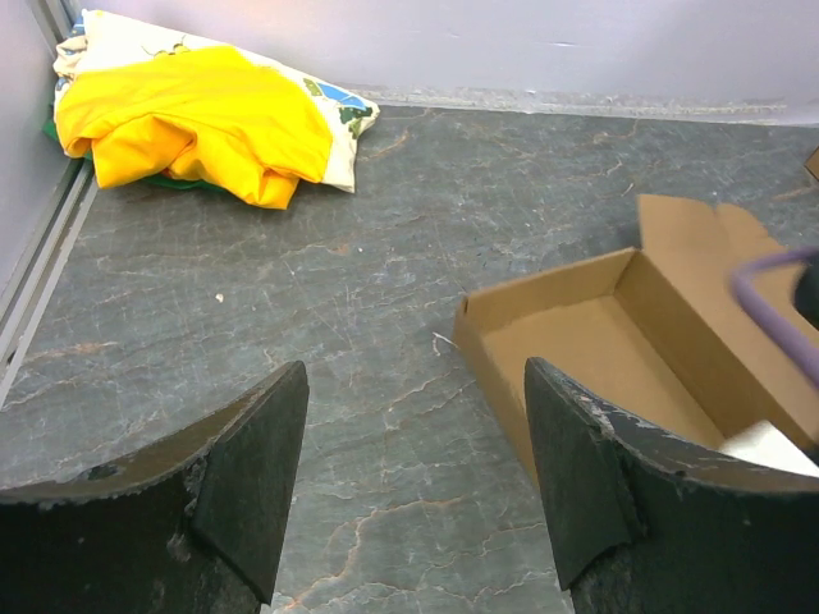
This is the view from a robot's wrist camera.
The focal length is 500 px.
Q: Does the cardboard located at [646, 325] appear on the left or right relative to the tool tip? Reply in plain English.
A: With respect to the fingers, the cardboard located at [646, 325] is located on the right.
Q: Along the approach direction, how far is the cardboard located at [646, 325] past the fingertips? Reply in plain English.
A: Measured along the approach axis, the fingertips are short of the cardboard located at [646, 325] by 20.7 cm.
